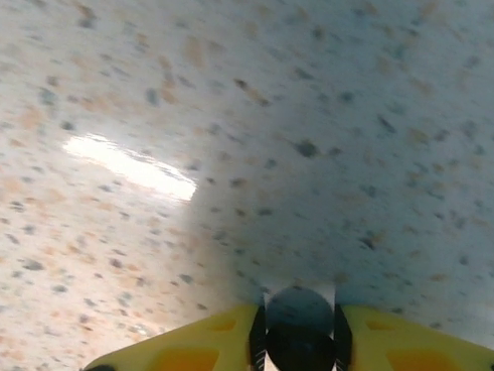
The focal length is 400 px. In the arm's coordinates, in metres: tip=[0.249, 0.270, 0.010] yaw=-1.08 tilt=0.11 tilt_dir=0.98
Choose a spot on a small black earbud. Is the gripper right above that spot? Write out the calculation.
Small black earbud: at (300, 353)
Going straight down, the gripper lands at: (299, 324)
Offset right in the image ~ 0.000 m
Offset up in the image ~ -0.002 m
Image right, in the arm's axes = (cos(yaw), sin(yaw)) = (cos(-1.08), sin(-1.08)) = (0.471, -0.882)
Image up, in the arm's axes = (-sin(yaw), cos(yaw)) = (0.882, 0.471)
Move = offset right * image right + offset up * image up = 0.000 * (0.471, -0.882) + (-0.002) * (0.882, 0.471) = (-0.002, -0.001) m
Target = tip + move = (0.249, 0.270) + (-0.002, -0.001) = (0.247, 0.269) m
Length of the move = sqrt((-0.002)**2 + (-0.001)**2) = 0.002 m
Lined up (within 0.02 m)? 0.002 < 0.02, so yes
